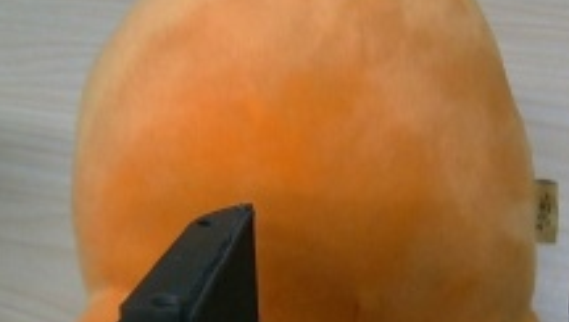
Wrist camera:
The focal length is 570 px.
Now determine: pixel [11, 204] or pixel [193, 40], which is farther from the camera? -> pixel [11, 204]
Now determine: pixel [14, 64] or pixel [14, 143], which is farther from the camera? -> pixel [14, 64]
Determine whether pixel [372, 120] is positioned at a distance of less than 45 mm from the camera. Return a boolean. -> False
